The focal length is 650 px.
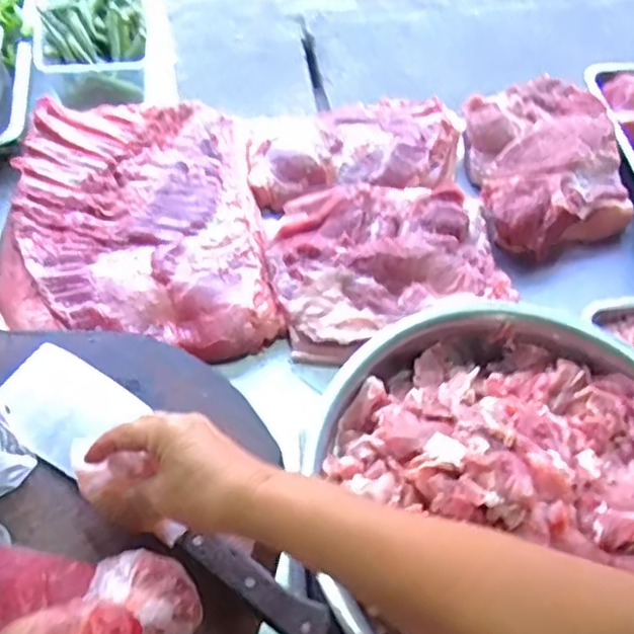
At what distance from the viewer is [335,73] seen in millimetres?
2269

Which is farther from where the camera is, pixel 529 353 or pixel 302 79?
pixel 302 79

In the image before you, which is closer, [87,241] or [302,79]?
[87,241]

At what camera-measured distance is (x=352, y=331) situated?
28.43 inches

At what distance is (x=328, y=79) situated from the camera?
224.2 centimetres

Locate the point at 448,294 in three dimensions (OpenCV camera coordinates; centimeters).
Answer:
(14.9, -2.6, 73.7)

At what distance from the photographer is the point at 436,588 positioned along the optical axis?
0.339 metres

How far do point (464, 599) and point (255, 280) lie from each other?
50.0cm

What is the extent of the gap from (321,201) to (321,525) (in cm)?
48.7

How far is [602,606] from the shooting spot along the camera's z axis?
303 millimetres

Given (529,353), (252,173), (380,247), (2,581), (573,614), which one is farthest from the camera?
(252,173)

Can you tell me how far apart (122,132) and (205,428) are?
551mm

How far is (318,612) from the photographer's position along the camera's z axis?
1.628 ft

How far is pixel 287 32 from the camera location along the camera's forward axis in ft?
7.778

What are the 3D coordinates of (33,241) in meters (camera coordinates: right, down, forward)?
(-0.333, -0.089, 0.763)

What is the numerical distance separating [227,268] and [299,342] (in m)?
0.124

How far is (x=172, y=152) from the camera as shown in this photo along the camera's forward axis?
0.846 m

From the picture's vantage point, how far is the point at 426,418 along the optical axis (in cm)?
58.0

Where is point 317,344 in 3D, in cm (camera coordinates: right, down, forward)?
(0.1, 3.2, 73.4)

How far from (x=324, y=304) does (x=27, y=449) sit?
13.32 inches

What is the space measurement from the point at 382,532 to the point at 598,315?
521mm

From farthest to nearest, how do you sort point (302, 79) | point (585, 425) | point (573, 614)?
point (302, 79), point (585, 425), point (573, 614)

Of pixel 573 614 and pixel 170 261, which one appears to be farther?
pixel 170 261
